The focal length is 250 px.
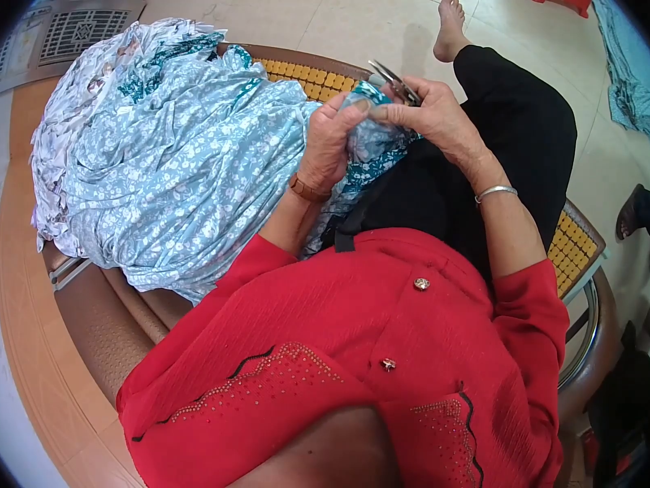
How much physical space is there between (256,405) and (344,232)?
0.792ft

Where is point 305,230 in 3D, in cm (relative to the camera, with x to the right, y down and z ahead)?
(-2.4, -1.7, 31.8)

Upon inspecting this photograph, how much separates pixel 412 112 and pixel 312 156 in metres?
0.11

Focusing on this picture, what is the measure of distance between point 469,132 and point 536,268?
0.15m

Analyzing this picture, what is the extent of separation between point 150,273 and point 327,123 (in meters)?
0.32

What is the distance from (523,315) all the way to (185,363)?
300 mm

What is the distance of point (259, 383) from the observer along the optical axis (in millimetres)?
121

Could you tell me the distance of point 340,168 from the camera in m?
0.28

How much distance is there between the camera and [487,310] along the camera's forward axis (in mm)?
234

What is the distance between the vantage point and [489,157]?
18.7 cm

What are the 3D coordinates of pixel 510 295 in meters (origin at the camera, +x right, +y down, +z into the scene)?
(0.199, 0.054, 0.209)

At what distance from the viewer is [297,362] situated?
13.6 cm

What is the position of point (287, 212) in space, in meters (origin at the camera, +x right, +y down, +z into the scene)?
(-0.044, -0.036, 0.288)

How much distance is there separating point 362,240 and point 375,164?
0.349 feet

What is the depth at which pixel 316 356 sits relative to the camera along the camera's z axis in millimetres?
140

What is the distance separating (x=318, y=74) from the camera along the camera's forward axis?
1.299ft

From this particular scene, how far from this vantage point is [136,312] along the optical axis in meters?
0.45

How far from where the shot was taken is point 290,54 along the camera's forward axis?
0.41 m
